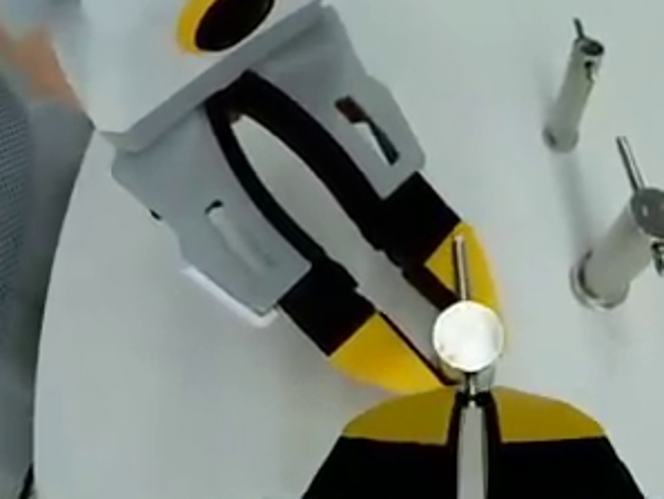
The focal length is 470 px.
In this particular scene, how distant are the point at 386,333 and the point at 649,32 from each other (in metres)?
0.259

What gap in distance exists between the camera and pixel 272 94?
0.137 m

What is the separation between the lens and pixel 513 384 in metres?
0.171

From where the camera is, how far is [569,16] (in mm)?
242

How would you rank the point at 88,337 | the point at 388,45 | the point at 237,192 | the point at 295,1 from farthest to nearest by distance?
the point at 388,45 > the point at 88,337 > the point at 237,192 > the point at 295,1

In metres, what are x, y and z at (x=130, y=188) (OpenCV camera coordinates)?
(-0.059, -0.015, 0.127)

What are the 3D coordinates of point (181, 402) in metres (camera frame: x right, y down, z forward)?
(-0.070, 0.068, 0.197)

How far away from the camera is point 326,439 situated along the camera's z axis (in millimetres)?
179

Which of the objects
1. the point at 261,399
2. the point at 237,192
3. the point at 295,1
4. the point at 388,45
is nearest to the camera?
the point at 295,1

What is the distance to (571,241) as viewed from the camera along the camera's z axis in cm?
18.8

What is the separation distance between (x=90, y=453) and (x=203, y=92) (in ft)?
0.597

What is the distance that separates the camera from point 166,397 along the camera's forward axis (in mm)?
199

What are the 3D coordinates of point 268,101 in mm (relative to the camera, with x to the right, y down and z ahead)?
(-21, -44, 139)

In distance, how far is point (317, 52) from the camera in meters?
0.138

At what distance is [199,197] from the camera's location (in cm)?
13.1

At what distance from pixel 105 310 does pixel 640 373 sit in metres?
0.249

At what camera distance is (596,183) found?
7.69 inches

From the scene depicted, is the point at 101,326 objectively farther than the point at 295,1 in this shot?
Yes

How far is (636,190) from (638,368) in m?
0.081

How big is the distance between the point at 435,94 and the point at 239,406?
181 mm

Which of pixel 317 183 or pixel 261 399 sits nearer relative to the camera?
pixel 261 399

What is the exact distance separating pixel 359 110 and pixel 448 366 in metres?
0.082

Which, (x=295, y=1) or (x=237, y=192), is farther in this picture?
(x=237, y=192)
